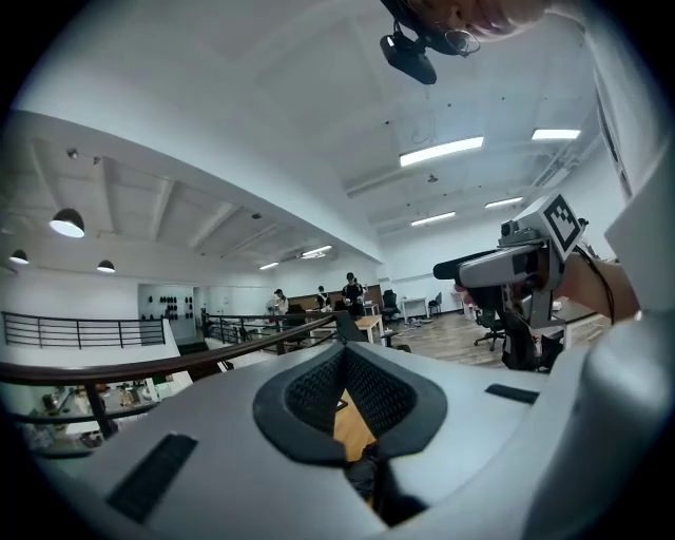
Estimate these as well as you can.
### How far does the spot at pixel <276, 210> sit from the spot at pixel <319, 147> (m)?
1.721 m

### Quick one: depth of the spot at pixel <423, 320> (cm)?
451.3 cm

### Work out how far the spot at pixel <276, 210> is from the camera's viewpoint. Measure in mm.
1512 mm

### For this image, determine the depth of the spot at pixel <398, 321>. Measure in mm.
5149 mm

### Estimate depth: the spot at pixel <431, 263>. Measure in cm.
493.4 cm

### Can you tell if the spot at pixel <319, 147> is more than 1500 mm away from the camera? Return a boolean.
true

